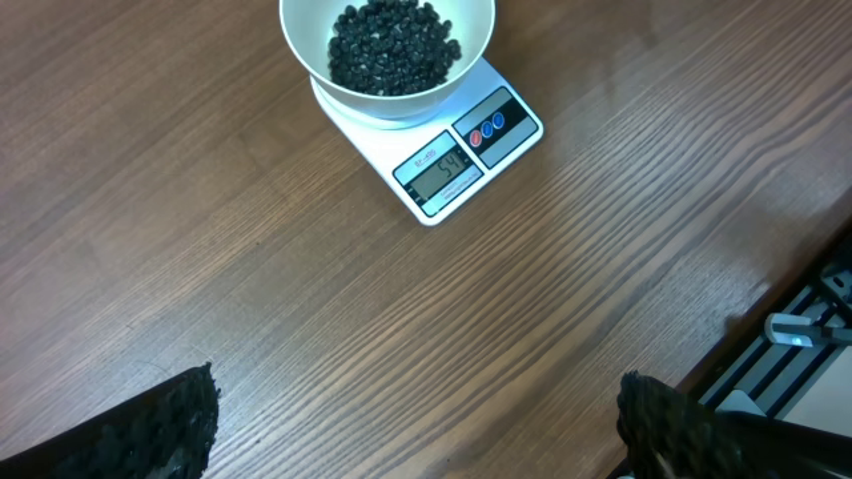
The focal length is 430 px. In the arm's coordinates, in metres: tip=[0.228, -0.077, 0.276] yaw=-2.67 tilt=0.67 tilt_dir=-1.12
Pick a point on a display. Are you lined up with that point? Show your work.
Display: pixel (447, 166)
Where the gripper would land if lowered straight down: (421, 350)
Error right in the picture ≈ 0.023 m
Error up in the picture ≈ 0.164 m
Picture right, in the arm's axes = (cos(yaw), sin(yaw)) = (cos(-2.67), sin(-2.67)) = (-0.891, -0.454)
Picture up, in the arm's axes = (-sin(yaw), cos(yaw)) = (0.454, -0.891)
Move = error right × picture right + error up × picture up = 0.023 × (-0.891, -0.454) + 0.164 × (0.454, -0.891) = (0.054, -0.157) m
Target = tip + move = (0.228, -0.077) + (0.054, -0.157) = (0.282, -0.234) m
Distance to move = √(0.054² + (-0.157)²) = 0.166 m
Lined up (within 0.02 m)? 0.166 ≥ 0.02, so no
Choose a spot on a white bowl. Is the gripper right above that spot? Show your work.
White bowl: pixel (386, 108)
Where the gripper would land if lowered straight down: (421, 350)
Error right in the picture ≈ -0.029 m
Error up in the picture ≈ 0.187 m
Picture right, in the arm's axes = (cos(yaw), sin(yaw)) = (cos(-2.67), sin(-2.67)) = (-0.891, -0.454)
Picture up, in the arm's axes = (-sin(yaw), cos(yaw)) = (0.454, -0.891)
Move = error right × picture right + error up × picture up = -0.029 × (-0.891, -0.454) + 0.187 × (0.454, -0.891) = (0.111, -0.153) m
Target = tip + move = (0.228, -0.077) + (0.111, -0.153) = (0.339, -0.230) m
Distance to move = √(0.111² + (-0.153)²) = 0.189 m
Lined up (within 0.02 m)? 0.189 ≥ 0.02, so no
